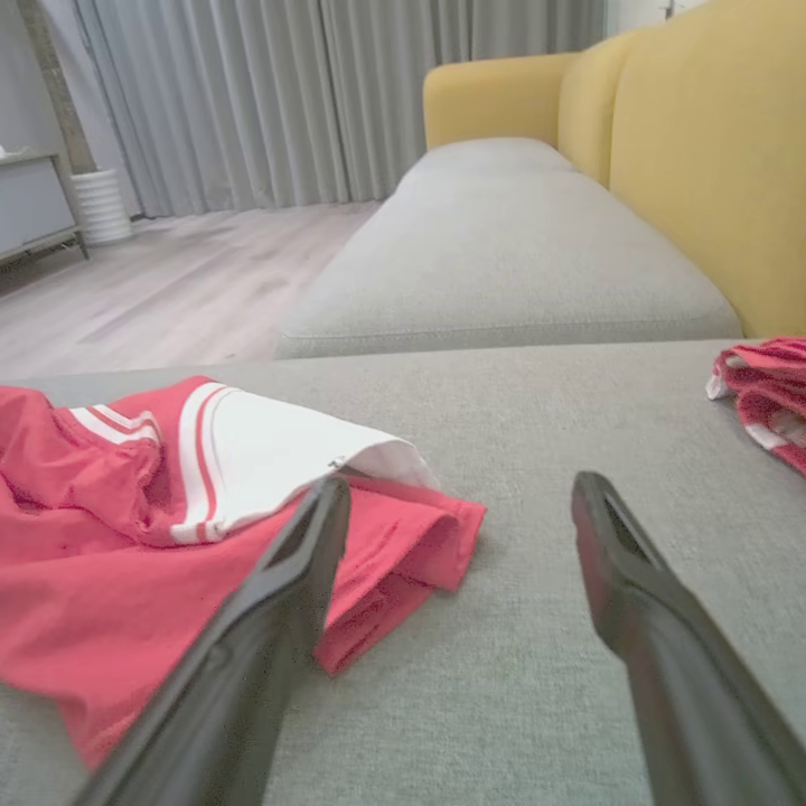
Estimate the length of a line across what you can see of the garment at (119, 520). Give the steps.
Actual span: about 15.8 cm
Opposite edges: (22, 689), (203, 377)
Span in the image = sqrt((203 - 22)^2 + (689 - 377)^2) = 361 px
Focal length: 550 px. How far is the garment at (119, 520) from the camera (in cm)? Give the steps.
Depth = focal length * actual span / span in the image = 550 * 15.8 / 361 = 24.1 cm
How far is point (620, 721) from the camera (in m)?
0.180
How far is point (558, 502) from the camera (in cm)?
26.5
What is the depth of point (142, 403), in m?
0.287
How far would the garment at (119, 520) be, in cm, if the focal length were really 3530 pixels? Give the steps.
Depth = focal length * actual span / span in the image = 3530 * 15.8 / 361 = 154.5 cm
